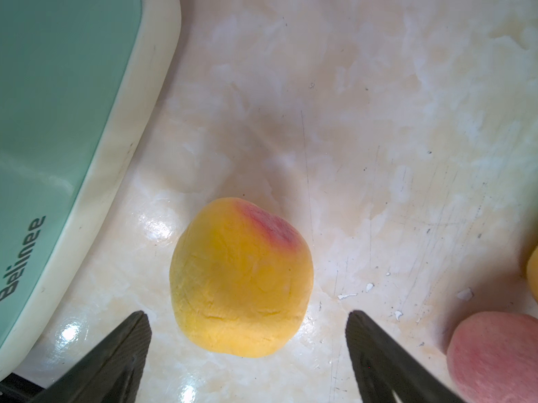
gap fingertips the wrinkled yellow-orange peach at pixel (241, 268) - 22 millimeters
